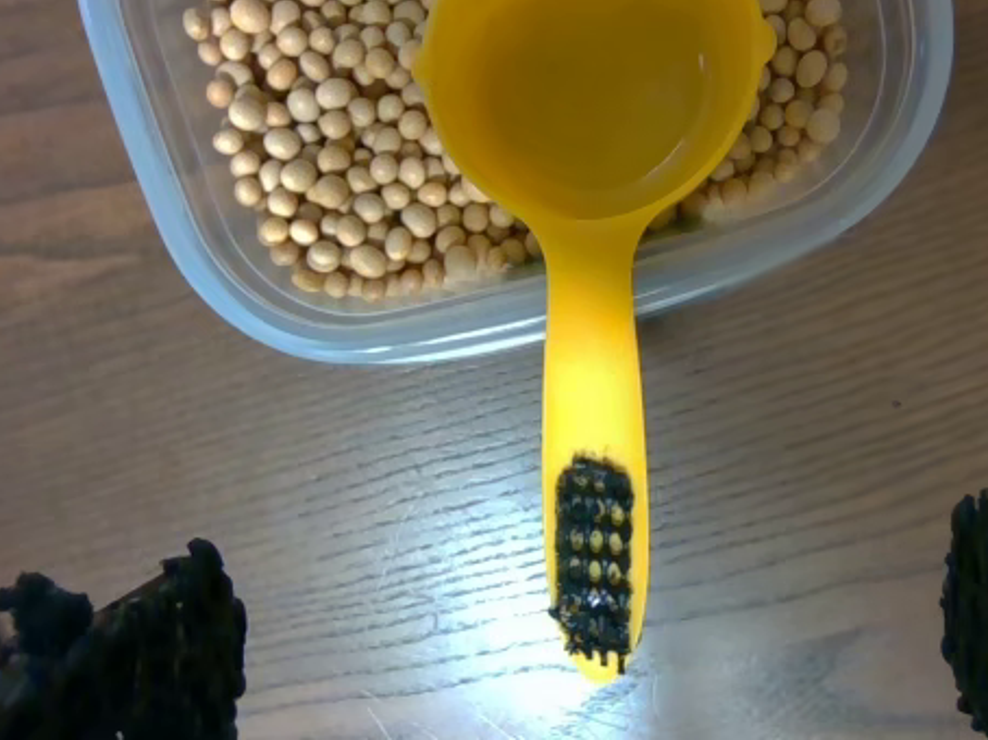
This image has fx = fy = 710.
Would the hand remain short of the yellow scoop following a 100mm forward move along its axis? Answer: No
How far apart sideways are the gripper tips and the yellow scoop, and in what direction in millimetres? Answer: Should be 4mm right.
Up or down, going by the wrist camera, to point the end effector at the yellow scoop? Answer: Direction: up.
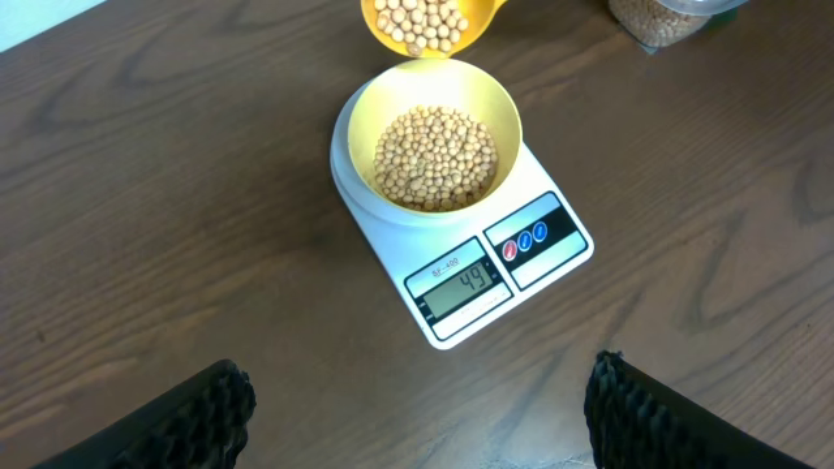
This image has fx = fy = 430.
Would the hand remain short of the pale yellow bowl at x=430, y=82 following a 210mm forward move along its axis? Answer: Yes
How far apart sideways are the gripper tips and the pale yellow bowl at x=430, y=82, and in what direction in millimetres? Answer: Should be 8mm right.
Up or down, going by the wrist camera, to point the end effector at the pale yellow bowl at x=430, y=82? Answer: Direction: up.
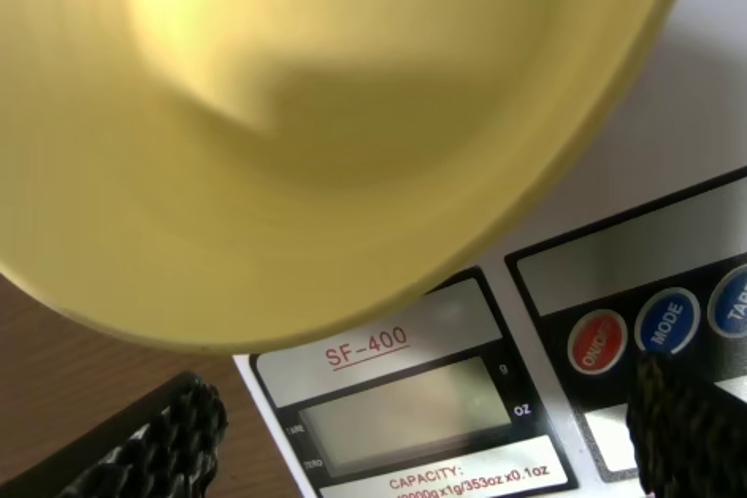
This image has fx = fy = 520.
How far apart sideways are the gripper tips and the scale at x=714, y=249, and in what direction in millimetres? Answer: Should be 57mm right.
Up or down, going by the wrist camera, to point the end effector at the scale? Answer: Direction: up.
